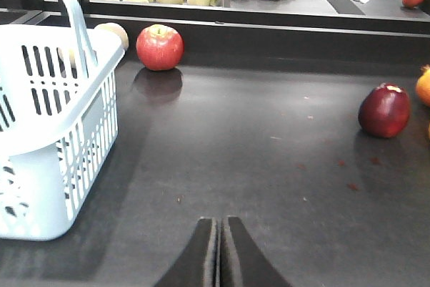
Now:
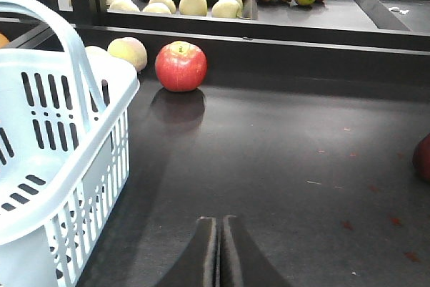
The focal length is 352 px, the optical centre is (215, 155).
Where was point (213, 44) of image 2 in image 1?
[187, 27]
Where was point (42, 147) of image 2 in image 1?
[39, 113]
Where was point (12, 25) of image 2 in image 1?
[2, 14]
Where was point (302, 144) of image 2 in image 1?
[267, 109]
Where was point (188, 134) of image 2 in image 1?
[168, 104]
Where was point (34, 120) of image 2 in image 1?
[33, 89]
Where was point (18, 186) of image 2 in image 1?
hidden
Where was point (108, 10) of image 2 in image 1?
[90, 0]
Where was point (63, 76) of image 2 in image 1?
[58, 48]
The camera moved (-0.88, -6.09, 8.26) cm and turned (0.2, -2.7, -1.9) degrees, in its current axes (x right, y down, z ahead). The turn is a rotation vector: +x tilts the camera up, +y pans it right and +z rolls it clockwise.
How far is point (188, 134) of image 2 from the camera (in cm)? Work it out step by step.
Match in image 1: (168, 104)
Lens distortion: small
With the camera's turn undone = (168, 104) rotated by (-0.2, 2.7, 1.9) degrees = (186, 104)
Parallax in y = 104 − 134 = -30 px
Pixels from centre = 104 − 155 = -51 px
Depth = (focal length × move down − pixels from centre × move ahead) / parallax = (352 × (-6.09) − (-51) × 8.26) / (-30) = (-2143.68 − (-421.26)) / (-30) = -1722.42 / (-30) = 57.4 cm
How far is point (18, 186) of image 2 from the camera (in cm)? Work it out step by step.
Match in image 1: hidden, so can't triangulate
Depth by eye ≈ 46.0 cm
